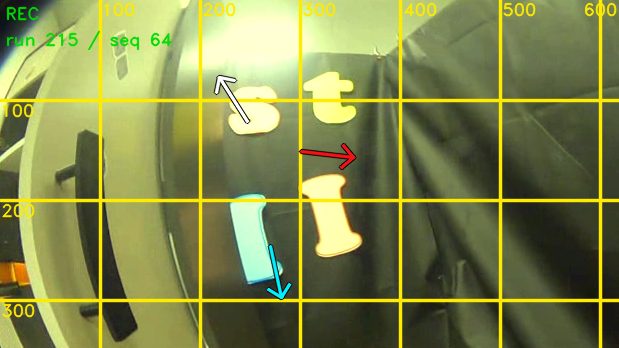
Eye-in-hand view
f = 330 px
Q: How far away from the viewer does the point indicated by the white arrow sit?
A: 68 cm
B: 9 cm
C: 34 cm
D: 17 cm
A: A: 68 cm
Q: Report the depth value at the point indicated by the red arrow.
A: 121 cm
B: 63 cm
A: A: 121 cm
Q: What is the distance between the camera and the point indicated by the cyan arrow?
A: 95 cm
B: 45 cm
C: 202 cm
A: A: 95 cm
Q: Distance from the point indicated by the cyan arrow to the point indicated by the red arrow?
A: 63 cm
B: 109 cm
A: A: 63 cm
